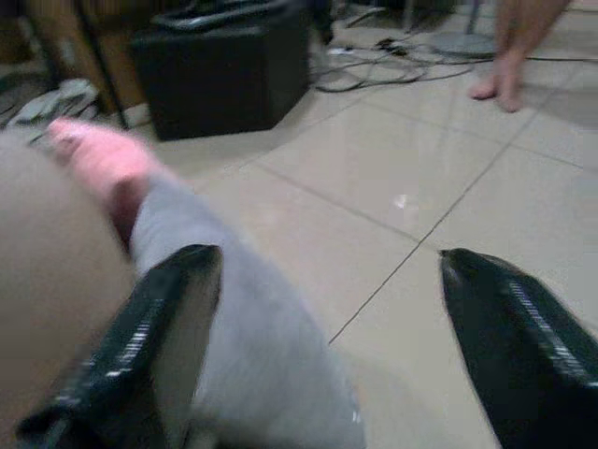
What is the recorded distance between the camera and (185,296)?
0.075 metres

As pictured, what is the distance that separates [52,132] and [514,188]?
38.39 inches

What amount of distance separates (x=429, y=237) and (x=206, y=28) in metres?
0.792

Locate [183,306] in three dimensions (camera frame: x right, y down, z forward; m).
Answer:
(-0.023, 0.016, 0.073)

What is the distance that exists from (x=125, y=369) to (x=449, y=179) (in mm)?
1027

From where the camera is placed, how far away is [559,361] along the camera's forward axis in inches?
2.38

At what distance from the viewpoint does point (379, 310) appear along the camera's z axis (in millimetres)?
716

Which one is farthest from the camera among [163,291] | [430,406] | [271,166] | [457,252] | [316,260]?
[271,166]

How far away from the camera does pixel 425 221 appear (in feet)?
2.897

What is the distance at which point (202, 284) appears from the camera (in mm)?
87

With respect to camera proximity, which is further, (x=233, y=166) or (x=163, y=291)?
(x=233, y=166)

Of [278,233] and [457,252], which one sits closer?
[457,252]

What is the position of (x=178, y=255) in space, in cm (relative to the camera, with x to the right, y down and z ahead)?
(-2.9, 0.7, 8.8)

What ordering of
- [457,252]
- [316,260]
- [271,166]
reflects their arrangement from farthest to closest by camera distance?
[271,166] > [316,260] > [457,252]

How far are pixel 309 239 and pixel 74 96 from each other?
0.971 meters

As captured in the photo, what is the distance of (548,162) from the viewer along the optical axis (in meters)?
1.028

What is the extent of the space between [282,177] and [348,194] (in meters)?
0.184

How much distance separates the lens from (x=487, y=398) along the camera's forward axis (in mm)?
79

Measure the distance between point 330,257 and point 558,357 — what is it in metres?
0.757

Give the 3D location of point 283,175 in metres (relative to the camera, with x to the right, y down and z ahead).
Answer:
(-0.051, -0.133, 1.026)

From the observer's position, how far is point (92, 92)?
127.8 cm

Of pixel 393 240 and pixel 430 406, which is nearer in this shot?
pixel 430 406

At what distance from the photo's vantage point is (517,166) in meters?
1.015
